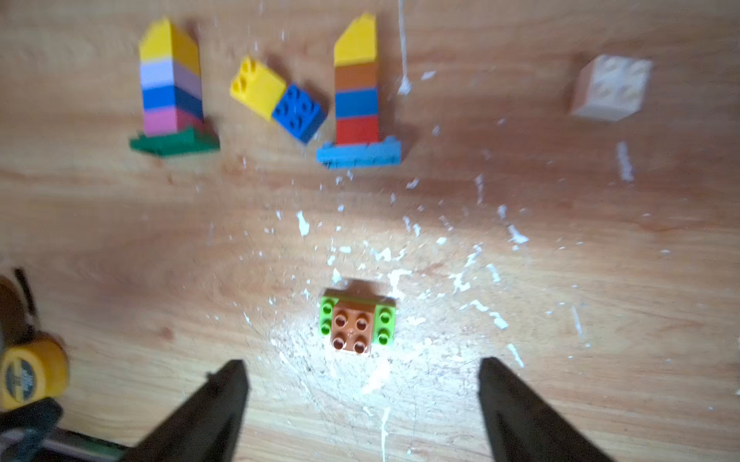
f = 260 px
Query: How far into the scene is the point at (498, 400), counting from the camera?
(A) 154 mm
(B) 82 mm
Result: B
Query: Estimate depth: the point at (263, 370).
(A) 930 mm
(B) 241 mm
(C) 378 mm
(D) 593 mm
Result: B
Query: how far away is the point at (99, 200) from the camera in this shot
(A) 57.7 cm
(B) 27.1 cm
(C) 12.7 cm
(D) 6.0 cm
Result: B
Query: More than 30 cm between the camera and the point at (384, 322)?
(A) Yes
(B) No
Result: B
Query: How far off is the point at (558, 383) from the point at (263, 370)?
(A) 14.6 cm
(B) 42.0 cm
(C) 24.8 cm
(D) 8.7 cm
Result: C
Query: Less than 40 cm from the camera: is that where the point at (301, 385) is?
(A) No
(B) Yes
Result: B
